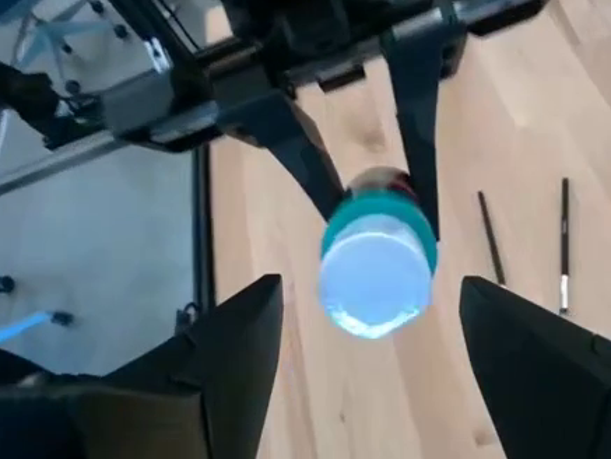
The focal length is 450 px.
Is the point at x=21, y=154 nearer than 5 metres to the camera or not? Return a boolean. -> true
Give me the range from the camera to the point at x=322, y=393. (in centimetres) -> I'd say 44.0 centimetres.
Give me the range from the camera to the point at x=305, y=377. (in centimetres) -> Somewhere near 45.4 centimetres.
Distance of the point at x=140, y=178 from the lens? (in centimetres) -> About 191.1 centimetres.
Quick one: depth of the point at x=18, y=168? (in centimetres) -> 225.6 centimetres.
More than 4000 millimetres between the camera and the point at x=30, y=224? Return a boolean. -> false
